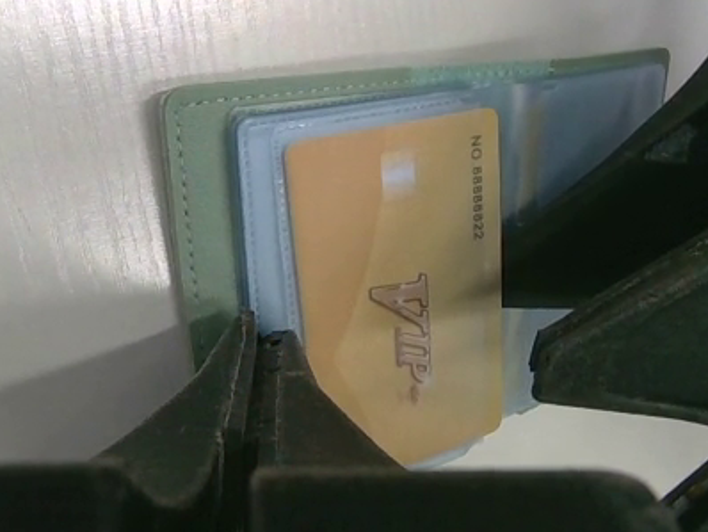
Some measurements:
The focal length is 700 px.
The spot at pixel (217, 322) or the spot at pixel (209, 497): which one is nearer the camera?
A. the spot at pixel (209, 497) B. the spot at pixel (217, 322)
Answer:
A. the spot at pixel (209, 497)
Measure how far the spot at pixel (209, 497) and the spot at pixel (137, 145) are from each other.
A. 0.04 meters B. 0.13 meters C. 0.06 meters D. 0.09 meters
Answer:
D. 0.09 meters
What is the distance between the camera and the spot at pixel (137, 145)?
A. 0.13 meters B. 0.25 meters
Answer:
A. 0.13 meters
Depth to the spot at pixel (79, 451), please.
A. 0.13 meters B. 0.29 meters
Answer:
A. 0.13 meters
farther from camera: the spot at pixel (221, 63) or the spot at pixel (431, 353)?
A. the spot at pixel (221, 63) B. the spot at pixel (431, 353)
Answer:
B. the spot at pixel (431, 353)
Estimate the camera's range to the spot at pixel (358, 191).
A. 0.08 meters B. 0.15 meters
Answer:
B. 0.15 meters
How far do you reckon the spot at pixel (358, 191) is from the spot at pixel (221, 63)?
A. 0.13 meters B. 0.07 meters C. 0.02 meters D. 0.04 meters
Answer:
D. 0.04 meters
